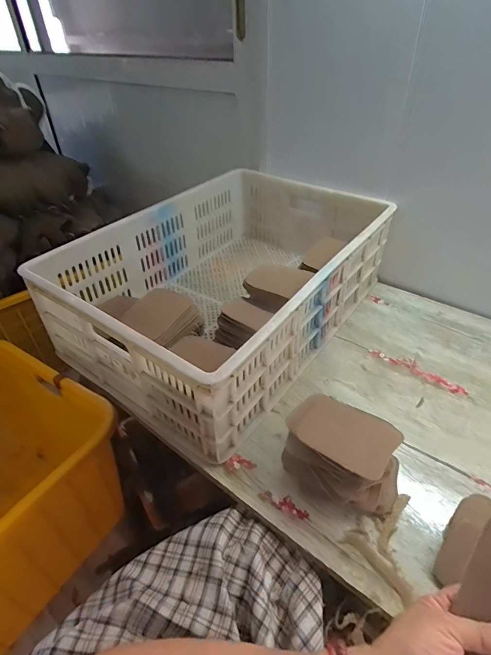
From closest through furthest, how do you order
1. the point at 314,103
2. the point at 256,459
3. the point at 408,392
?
1. the point at 256,459
2. the point at 408,392
3. the point at 314,103

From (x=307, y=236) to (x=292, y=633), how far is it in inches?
31.68

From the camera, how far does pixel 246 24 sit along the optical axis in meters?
0.89

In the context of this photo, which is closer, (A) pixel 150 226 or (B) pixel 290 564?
(B) pixel 290 564

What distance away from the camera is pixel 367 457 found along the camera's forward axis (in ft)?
1.47

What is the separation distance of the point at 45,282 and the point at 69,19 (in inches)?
69.59

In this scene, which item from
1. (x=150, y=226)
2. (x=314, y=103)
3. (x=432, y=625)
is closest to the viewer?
(x=432, y=625)

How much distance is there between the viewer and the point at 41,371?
115.0 cm

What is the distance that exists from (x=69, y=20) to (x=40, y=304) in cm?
169.6

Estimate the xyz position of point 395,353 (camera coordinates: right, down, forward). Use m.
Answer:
(0.286, 0.050, 0.739)

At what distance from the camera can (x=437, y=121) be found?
28.87 inches

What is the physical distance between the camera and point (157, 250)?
876 mm

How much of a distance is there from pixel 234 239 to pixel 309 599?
87.0cm

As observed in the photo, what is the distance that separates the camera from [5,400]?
116.6 cm

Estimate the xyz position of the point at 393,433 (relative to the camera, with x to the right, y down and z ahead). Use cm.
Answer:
(18.2, 13.1, 47.6)

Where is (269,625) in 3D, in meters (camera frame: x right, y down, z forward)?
(0.026, 0.324, 0.422)

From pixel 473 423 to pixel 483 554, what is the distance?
311 mm

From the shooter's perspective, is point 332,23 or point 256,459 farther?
point 332,23

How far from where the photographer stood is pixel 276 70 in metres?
0.89

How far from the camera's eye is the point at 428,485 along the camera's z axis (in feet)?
1.74

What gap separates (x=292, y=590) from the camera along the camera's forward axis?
1.479 feet

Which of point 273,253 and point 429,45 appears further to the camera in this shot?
point 273,253

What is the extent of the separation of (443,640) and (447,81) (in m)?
0.81
